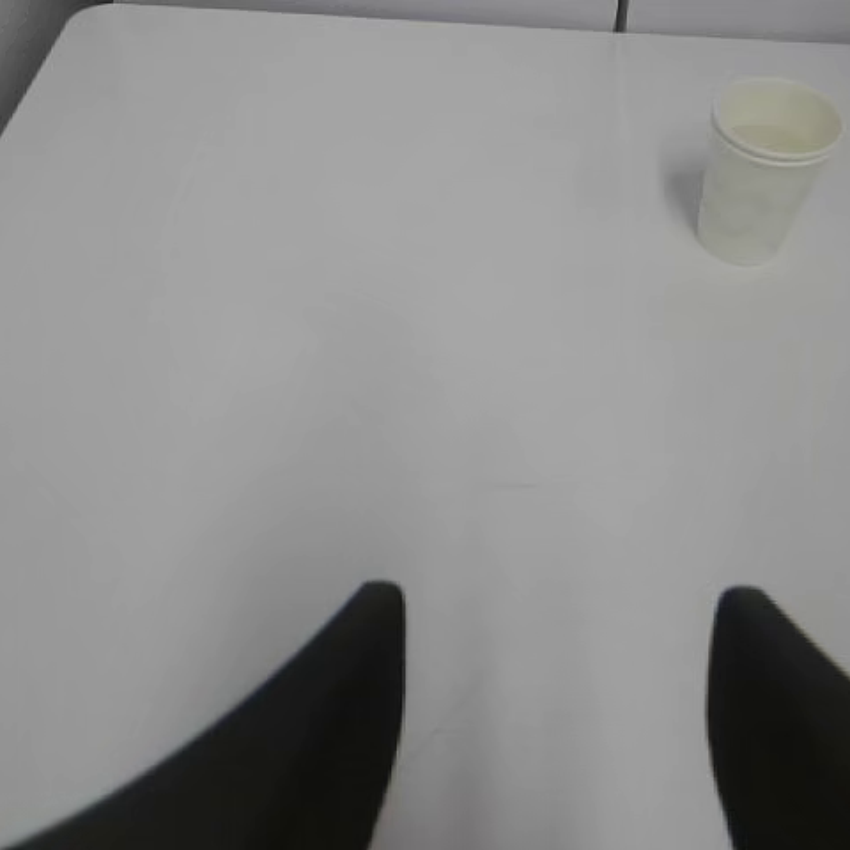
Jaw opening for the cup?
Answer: 0.060 m
